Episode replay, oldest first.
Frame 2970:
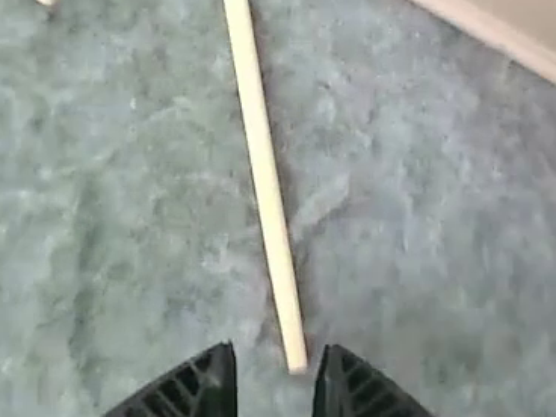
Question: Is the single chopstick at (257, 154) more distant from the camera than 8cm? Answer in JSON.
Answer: {"value": true}

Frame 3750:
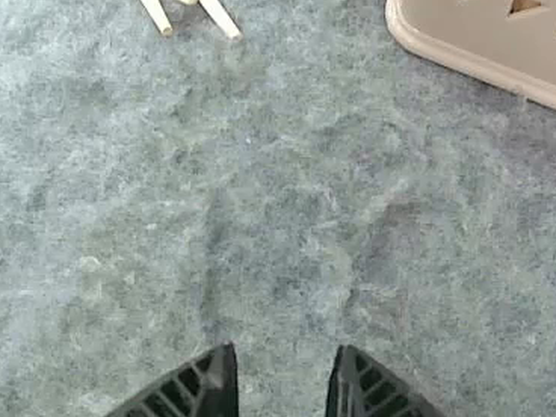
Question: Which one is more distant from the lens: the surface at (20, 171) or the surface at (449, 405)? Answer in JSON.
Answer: {"value": "surface at (20, 171)"}

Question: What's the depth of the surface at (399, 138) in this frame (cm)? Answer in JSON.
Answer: {"value_cm": 23.0}

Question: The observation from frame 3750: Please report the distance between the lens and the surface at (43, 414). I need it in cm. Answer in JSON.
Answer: {"value_cm": 19.7}

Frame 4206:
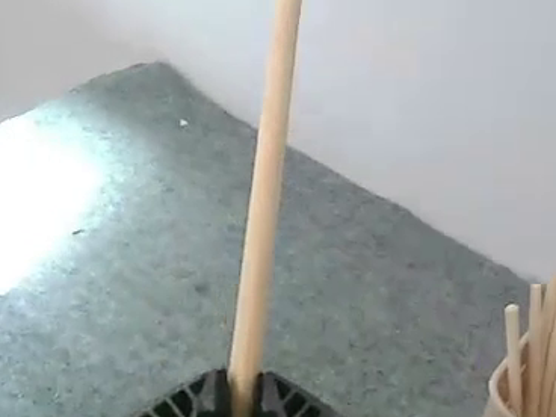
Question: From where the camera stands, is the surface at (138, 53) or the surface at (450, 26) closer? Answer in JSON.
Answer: {"value": "surface at (450, 26)"}

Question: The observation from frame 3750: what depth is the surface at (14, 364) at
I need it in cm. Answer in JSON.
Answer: {"value_cm": 20.4}

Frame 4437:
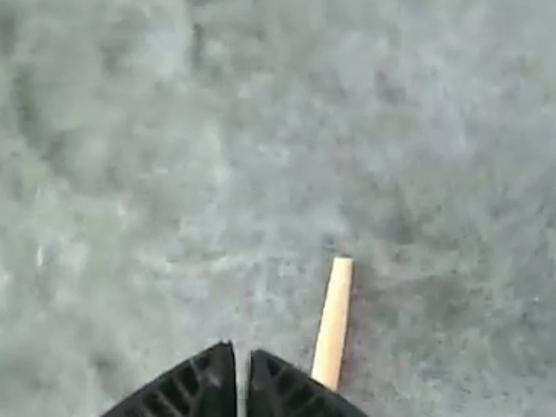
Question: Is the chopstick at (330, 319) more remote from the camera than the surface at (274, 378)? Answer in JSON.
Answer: {"value": true}

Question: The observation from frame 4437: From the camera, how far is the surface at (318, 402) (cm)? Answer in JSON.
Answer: {"value_cm": 11.2}

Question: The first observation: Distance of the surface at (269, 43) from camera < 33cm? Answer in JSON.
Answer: {"value": true}

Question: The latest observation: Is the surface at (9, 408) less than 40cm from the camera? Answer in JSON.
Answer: {"value": true}

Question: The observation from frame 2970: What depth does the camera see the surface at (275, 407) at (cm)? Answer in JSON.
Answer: {"value_cm": 16.7}

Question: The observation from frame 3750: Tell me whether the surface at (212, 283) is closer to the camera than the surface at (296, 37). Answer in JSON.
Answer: {"value": true}

